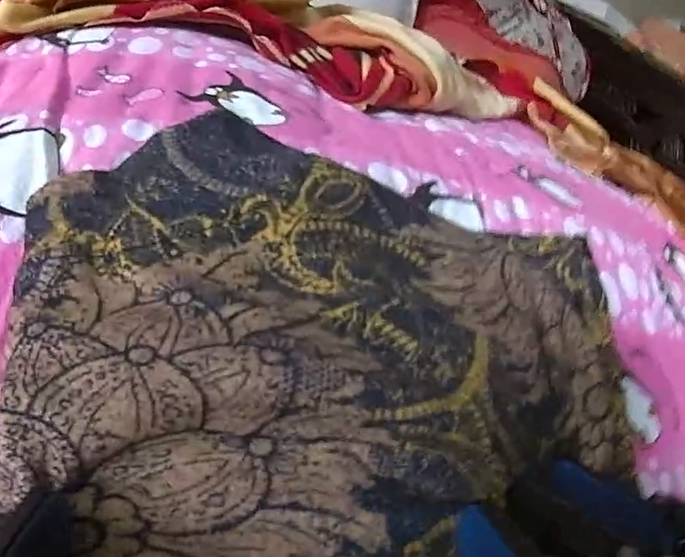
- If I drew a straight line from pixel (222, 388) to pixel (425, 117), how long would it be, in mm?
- About 265 mm.
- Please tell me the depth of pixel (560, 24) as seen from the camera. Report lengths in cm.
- The depth is 98.1 cm.
